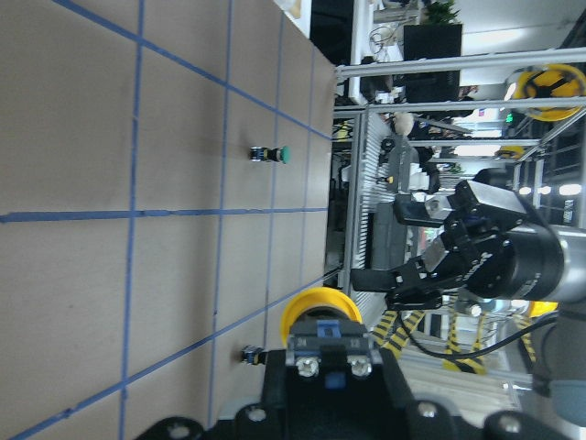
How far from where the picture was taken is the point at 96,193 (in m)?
0.535

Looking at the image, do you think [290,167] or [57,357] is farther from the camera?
[290,167]

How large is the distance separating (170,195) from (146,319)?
193 millimetres

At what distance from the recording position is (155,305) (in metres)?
0.656

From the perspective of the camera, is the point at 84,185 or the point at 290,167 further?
the point at 290,167

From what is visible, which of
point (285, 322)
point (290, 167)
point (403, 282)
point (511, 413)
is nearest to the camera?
point (511, 413)

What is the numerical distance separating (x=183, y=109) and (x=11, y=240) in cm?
34.5

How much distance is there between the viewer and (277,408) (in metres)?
0.118

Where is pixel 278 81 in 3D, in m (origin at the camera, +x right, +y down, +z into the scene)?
(-0.041, -0.343, 1.036)

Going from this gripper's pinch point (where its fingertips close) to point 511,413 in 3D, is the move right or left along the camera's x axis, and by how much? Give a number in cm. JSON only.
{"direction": "right", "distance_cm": 4.2}

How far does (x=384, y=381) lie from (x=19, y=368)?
466mm

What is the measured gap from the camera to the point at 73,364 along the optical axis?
1.699 ft

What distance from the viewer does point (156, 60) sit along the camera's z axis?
24.47 inches

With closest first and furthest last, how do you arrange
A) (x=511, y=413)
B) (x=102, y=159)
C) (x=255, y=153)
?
(x=511, y=413) < (x=102, y=159) < (x=255, y=153)

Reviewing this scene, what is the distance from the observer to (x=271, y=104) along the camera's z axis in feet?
3.299

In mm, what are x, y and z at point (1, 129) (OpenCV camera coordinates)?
(-291, -91, 419)

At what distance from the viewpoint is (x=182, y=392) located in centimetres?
74.2

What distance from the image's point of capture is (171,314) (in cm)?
69.5

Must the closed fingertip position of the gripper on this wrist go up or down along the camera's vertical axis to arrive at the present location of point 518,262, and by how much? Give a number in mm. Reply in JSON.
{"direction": "up", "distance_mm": 25}

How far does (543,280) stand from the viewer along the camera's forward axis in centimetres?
35.5

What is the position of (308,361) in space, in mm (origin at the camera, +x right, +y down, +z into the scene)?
(4, 43, 132)

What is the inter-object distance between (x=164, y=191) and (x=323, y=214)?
85.6 cm

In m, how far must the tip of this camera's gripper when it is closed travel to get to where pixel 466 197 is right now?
0.208

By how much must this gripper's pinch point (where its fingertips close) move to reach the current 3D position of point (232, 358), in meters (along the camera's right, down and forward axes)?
(-0.147, 0.234, 0.743)

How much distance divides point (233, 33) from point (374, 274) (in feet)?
2.074

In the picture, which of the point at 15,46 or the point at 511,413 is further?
the point at 15,46

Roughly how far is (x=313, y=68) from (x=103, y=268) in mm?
923
